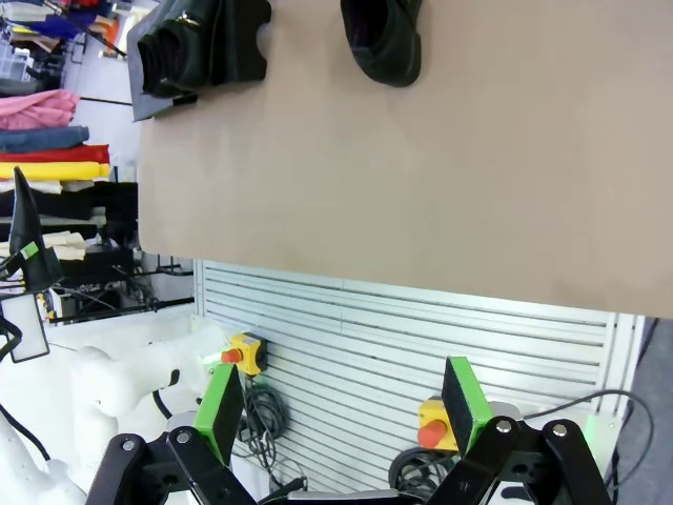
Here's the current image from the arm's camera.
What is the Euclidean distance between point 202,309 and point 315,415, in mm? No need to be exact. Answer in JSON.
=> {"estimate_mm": 458}
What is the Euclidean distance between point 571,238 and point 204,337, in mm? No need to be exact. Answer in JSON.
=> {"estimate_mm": 858}
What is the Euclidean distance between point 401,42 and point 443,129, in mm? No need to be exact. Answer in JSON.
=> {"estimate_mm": 120}
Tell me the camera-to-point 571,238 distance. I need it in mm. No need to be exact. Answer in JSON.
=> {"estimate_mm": 366}
